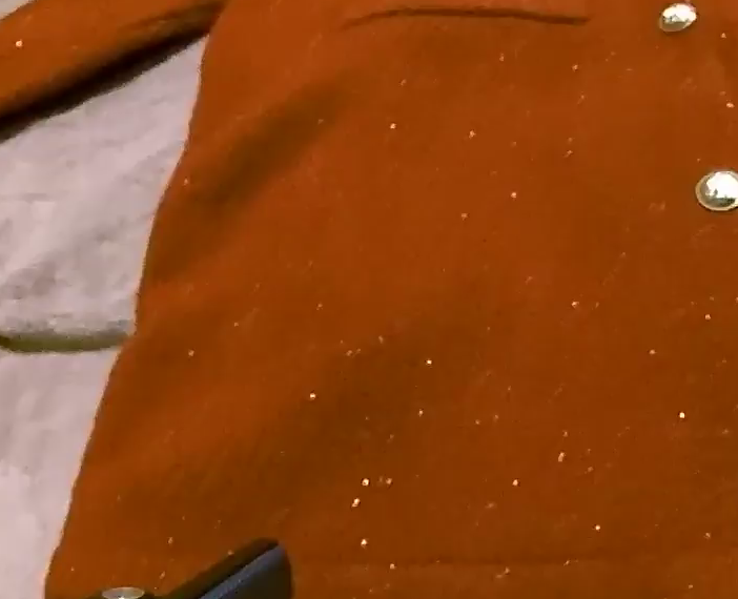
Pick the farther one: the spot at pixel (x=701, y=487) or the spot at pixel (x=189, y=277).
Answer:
spot at pixel (x=189, y=277)
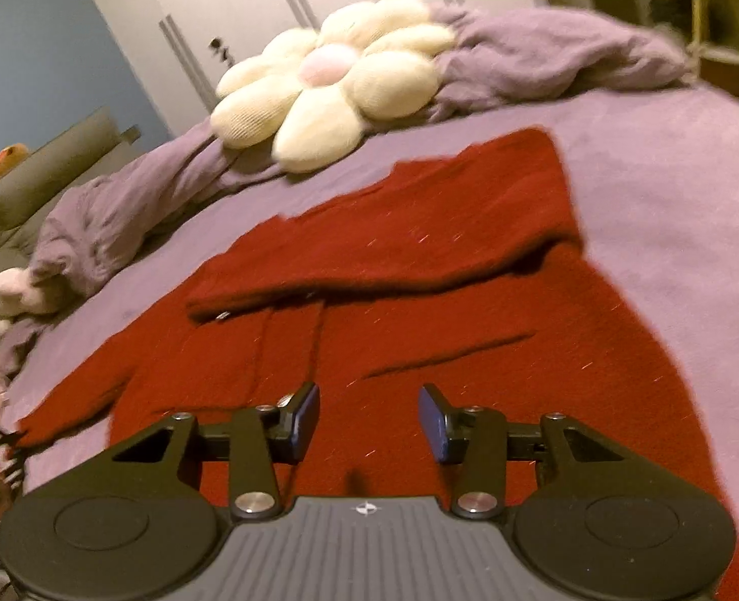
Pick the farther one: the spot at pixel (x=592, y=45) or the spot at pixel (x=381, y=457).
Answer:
spot at pixel (x=592, y=45)
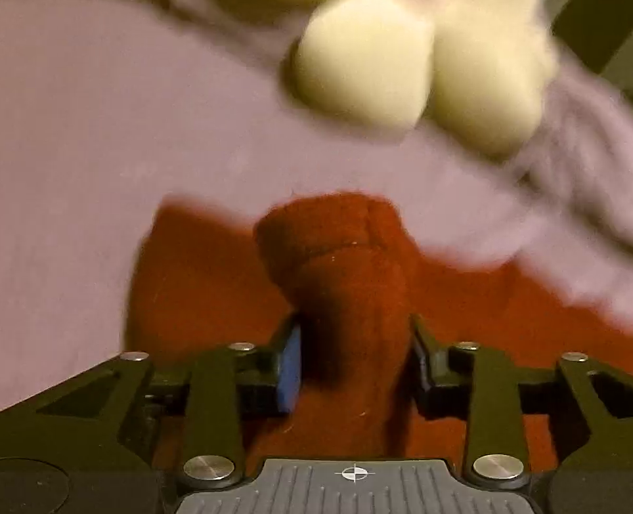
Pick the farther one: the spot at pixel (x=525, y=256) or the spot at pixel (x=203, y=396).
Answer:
spot at pixel (x=525, y=256)
